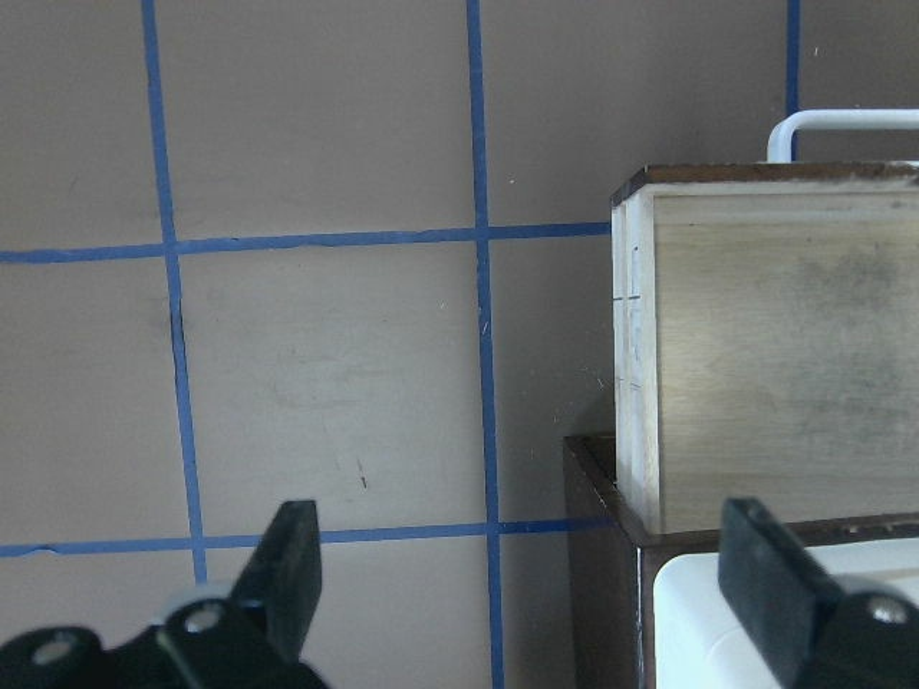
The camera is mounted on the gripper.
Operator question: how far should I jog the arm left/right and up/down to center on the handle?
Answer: Right: 6.6 inches, up: 4.6 inches.
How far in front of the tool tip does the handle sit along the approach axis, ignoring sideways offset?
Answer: 9.4 inches.
